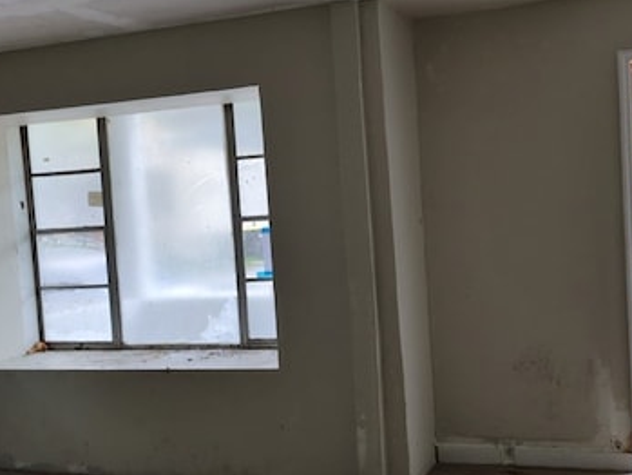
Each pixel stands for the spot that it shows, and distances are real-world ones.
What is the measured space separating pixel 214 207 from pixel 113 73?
969mm

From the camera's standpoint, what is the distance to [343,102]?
3.80 m

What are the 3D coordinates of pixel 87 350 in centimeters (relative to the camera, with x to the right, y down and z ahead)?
(-146, 74, 514)

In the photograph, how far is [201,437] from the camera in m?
4.25

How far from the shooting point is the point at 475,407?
4.11 m

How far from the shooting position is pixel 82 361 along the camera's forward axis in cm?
478

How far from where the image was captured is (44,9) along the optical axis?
12.4 feet

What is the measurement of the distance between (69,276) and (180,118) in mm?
1284

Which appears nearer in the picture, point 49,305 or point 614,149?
point 614,149

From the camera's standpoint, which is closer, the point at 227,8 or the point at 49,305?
the point at 227,8

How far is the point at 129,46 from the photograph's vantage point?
4282 mm

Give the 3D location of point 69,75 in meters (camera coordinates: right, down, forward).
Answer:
(-1.33, -0.88, 4.43)

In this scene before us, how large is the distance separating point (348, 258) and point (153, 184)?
171 cm

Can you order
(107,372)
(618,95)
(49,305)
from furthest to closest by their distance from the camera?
(49,305) > (107,372) > (618,95)

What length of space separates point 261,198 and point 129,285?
3.60 ft

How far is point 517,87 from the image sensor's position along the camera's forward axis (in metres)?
3.95

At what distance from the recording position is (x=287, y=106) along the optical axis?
156 inches

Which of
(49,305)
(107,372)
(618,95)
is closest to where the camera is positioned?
(618,95)

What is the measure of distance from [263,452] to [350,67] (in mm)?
2032

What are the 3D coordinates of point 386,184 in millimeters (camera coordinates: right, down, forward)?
(349, -260, 3783)

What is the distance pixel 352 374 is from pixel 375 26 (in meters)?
1.71

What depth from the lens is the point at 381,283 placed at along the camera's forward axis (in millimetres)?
3820
